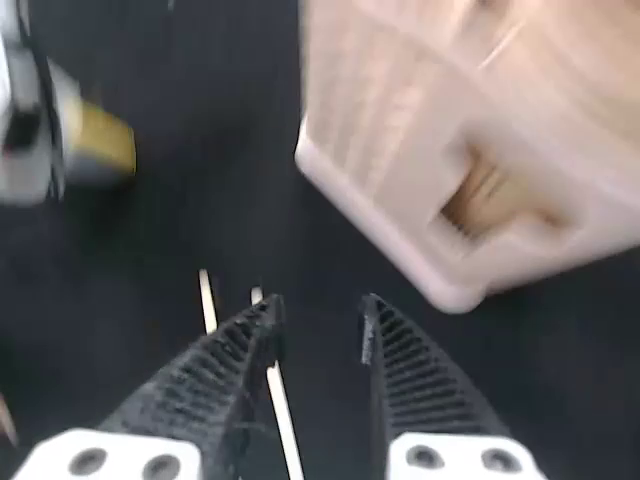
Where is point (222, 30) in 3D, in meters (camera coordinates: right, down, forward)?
(-0.058, -0.130, 0.289)

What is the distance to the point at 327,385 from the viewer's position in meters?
0.239

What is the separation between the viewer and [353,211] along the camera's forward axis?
0.855 ft

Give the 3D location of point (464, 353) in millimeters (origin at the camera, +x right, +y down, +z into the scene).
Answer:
(82, 65, 248)

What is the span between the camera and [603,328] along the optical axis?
0.255m

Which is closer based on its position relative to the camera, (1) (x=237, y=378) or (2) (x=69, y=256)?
(1) (x=237, y=378)

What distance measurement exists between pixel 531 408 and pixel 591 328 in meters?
0.058

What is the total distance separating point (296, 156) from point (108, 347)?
5.76 inches

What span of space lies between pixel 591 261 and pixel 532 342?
0.061 meters

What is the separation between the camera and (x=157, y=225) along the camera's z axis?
254 mm

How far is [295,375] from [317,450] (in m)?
0.038

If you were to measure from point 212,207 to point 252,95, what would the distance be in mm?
76

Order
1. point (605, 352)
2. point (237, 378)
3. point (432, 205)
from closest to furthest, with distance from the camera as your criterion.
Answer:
point (237, 378)
point (432, 205)
point (605, 352)

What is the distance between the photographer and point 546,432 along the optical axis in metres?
0.239

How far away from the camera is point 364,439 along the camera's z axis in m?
0.233

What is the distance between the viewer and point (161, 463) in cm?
7.6

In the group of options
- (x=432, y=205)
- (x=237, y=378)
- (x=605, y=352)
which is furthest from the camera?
(x=605, y=352)

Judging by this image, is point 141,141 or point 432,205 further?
point 141,141

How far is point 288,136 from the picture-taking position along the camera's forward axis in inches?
10.75

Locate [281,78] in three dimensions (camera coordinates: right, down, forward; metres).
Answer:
(-0.020, -0.097, 0.283)

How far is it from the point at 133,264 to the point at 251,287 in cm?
6.5

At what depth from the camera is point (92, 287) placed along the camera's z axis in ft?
0.798
